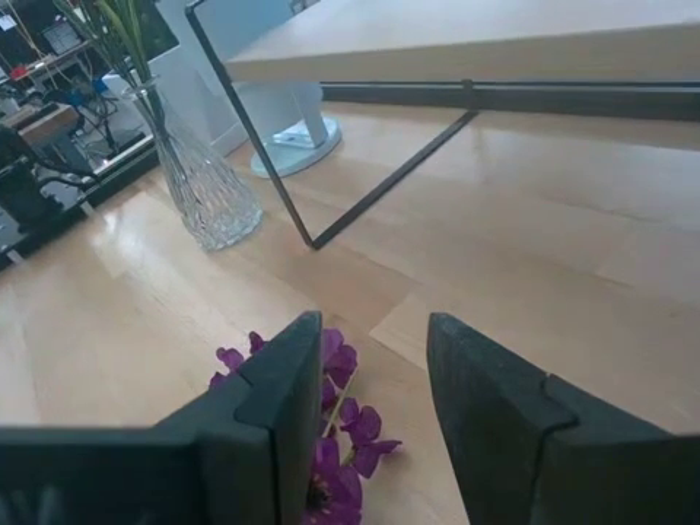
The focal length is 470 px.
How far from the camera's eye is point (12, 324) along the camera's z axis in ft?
1.51

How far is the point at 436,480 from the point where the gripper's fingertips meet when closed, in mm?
116

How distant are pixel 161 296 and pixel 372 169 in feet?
0.71

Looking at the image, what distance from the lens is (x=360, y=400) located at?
9.42 inches

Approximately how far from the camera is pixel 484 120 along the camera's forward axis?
42.2cm

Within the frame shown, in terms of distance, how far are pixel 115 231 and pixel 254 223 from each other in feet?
0.76

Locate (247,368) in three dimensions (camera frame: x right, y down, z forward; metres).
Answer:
(-0.017, 0.017, 0.076)

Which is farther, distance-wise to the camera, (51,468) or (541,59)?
(541,59)

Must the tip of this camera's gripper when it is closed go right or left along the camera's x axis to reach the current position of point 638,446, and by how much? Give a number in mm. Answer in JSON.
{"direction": "right", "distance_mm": 20}

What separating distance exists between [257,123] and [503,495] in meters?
0.46

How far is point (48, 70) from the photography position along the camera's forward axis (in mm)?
2965

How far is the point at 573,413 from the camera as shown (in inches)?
2.45

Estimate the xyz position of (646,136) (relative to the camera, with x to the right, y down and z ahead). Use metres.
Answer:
(0.198, -0.084, 0.320)

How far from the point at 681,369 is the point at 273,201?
1.144 ft

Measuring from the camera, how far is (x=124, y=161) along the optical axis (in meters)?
0.71

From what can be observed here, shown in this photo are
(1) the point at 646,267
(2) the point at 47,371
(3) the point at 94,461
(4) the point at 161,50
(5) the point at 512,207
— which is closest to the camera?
(3) the point at 94,461

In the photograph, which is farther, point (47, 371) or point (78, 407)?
point (47, 371)

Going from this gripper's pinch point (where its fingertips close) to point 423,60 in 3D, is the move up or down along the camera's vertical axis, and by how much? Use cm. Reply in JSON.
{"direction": "up", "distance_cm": 8.8}

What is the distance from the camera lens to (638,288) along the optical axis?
0.760ft

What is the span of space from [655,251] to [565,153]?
0.12 meters

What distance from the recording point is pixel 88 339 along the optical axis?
0.38 m

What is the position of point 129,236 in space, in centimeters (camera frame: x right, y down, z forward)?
(-25.2, -2.9, 52.4)

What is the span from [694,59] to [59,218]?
0.69m

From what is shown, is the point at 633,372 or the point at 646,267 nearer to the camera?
the point at 633,372

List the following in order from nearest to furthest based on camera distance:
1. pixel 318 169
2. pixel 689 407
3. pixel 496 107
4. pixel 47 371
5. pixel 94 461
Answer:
pixel 94 461
pixel 689 407
pixel 47 371
pixel 496 107
pixel 318 169

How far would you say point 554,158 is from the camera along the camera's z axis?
13.32 inches

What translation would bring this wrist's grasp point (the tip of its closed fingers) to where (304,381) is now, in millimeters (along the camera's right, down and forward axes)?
(-14, 2, -29)
